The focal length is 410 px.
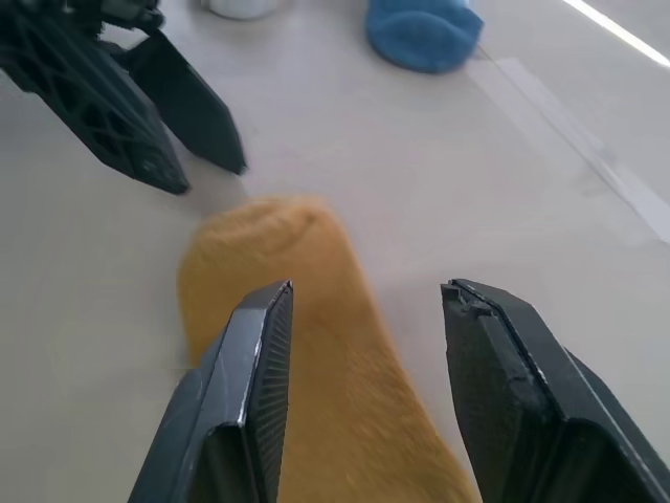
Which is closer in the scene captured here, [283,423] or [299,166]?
[283,423]

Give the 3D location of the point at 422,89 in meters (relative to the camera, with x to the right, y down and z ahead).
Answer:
(0.061, -0.106, 0.269)

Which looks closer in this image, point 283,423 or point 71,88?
point 283,423

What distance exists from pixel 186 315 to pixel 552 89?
0.995ft

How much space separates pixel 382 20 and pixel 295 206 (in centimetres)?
18.2

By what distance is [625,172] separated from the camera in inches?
10.45

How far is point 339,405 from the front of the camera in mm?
142

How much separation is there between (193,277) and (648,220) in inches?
10.24

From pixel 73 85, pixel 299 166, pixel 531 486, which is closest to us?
pixel 531 486

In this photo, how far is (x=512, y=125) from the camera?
0.885 ft

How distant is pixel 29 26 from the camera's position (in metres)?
0.126

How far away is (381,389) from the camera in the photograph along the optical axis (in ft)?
0.483

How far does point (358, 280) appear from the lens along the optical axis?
16.4 cm

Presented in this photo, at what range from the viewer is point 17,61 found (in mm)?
134

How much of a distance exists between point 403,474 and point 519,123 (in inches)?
9.19

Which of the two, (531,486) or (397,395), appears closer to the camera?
(531,486)

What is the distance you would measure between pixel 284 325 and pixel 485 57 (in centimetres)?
30.3

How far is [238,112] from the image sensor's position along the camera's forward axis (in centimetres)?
22.6

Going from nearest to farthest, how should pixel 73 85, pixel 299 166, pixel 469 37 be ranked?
pixel 73 85 → pixel 299 166 → pixel 469 37

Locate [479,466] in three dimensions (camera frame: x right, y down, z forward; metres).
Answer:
(0.027, 0.039, 0.073)

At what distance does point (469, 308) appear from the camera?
8.0 centimetres

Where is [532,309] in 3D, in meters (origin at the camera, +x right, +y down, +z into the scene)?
(0.037, 0.010, 0.075)

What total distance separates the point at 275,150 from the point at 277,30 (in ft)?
0.365
